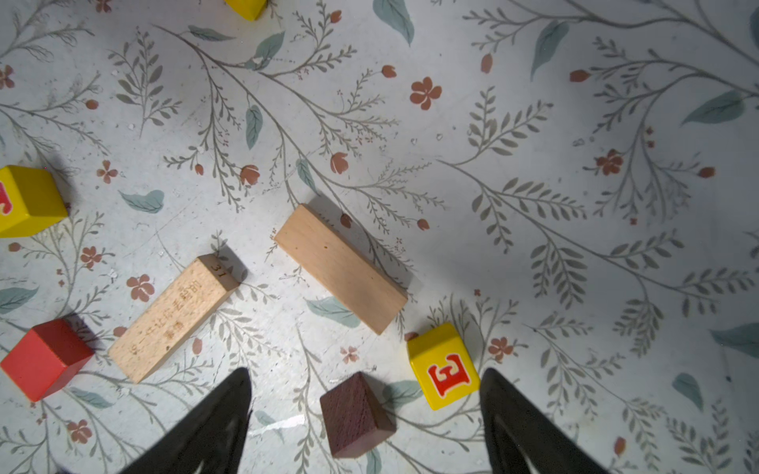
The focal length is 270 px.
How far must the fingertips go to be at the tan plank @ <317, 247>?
Something like 69 millimetres.
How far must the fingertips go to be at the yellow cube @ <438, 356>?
Something like 58 millimetres.
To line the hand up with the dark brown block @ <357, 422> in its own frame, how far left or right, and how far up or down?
The gripper should go 3 millimetres to the left and 64 millimetres down.
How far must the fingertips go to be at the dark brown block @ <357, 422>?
Something like 68 millimetres.
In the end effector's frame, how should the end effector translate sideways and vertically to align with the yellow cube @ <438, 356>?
In the gripper frame, pointing the fingers straight at the yellow cube @ <438, 356> calls for a shift of 39 millimetres to the right and 28 millimetres down.
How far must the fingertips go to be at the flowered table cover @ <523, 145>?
Something like 141 millimetres.
